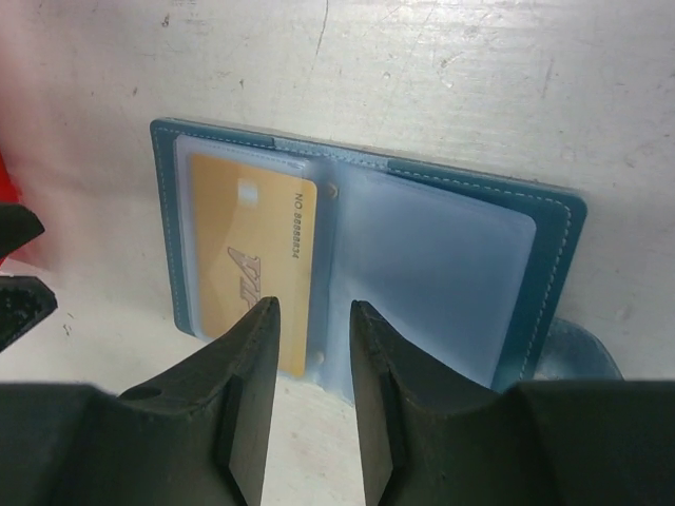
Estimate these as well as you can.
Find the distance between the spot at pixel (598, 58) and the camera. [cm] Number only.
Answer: 11.6
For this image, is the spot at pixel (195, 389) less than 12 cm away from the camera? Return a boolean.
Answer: True
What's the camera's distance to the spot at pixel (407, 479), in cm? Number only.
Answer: 6.1
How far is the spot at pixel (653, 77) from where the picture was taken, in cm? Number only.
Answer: 11.3
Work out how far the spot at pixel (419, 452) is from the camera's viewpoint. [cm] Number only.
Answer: 5.3
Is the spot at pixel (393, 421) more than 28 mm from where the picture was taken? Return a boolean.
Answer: True
